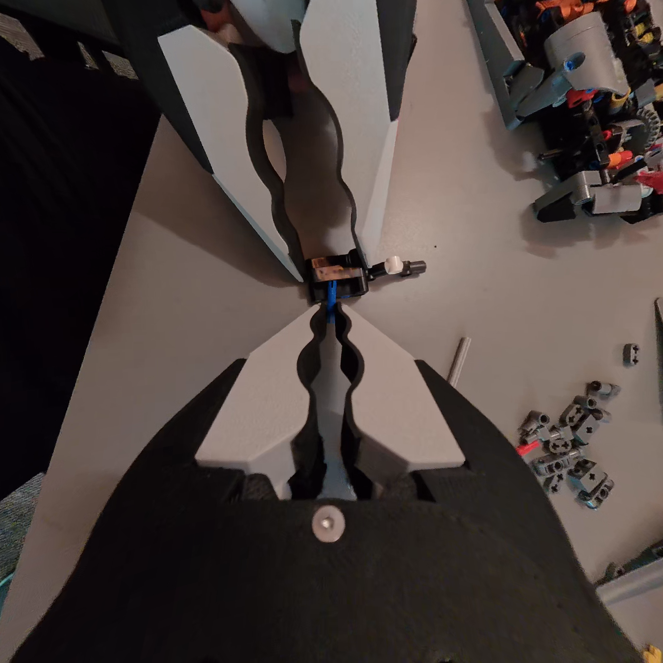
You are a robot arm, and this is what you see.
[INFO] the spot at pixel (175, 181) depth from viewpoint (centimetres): 15.4
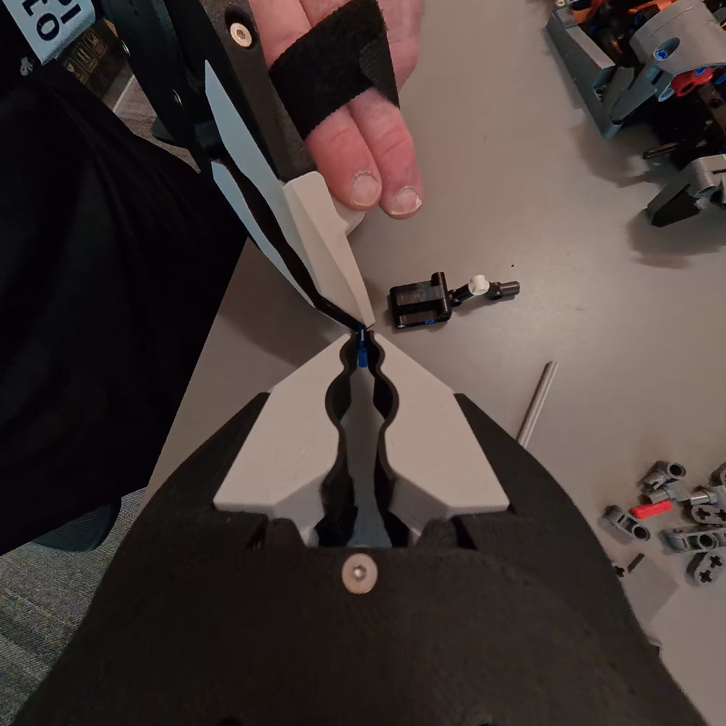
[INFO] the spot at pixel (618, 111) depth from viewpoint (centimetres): 17.2
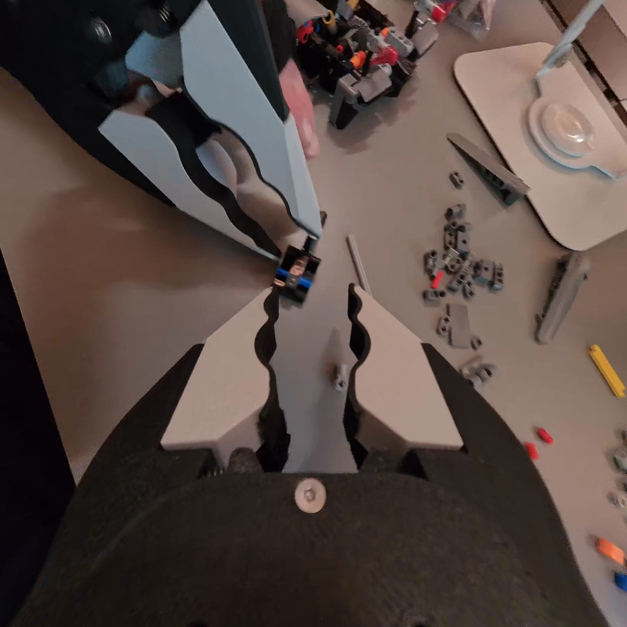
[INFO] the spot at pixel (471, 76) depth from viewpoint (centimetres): 26.2
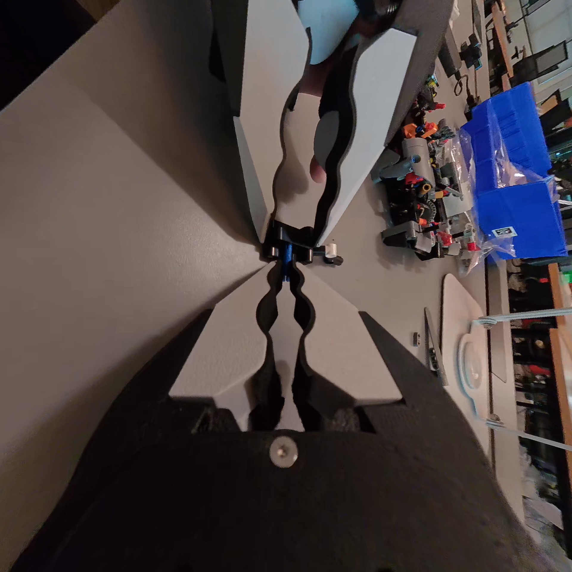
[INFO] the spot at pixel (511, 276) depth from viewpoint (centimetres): 324.8
